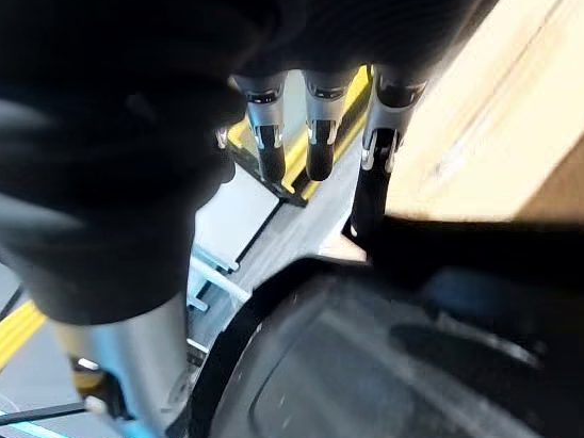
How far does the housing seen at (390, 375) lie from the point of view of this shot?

13.8 cm.

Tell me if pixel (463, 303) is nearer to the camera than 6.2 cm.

No.

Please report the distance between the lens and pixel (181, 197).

6.0 cm.

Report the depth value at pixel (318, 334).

17.5 cm.

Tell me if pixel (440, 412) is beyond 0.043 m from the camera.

Yes.

